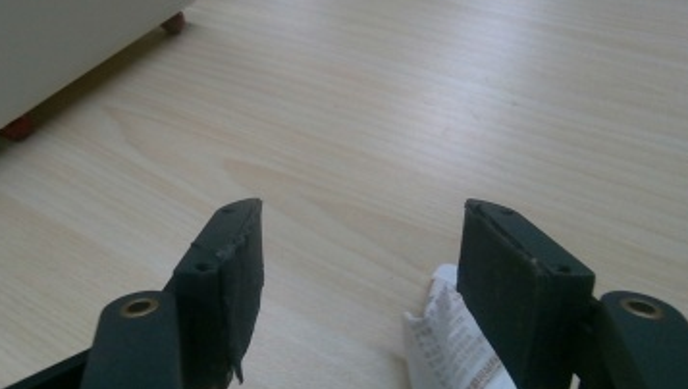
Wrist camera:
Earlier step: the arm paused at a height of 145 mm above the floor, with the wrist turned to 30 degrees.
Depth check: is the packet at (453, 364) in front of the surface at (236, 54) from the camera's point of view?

yes

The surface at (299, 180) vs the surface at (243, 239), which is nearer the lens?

the surface at (243, 239)

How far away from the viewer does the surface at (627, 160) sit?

21.7 cm

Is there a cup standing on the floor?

No, there isn't.

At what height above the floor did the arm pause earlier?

It paused at 145 mm above the floor.

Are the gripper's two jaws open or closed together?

The jaws are open, with a wide gap between them.

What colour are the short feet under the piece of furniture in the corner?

They are reddish-brown.

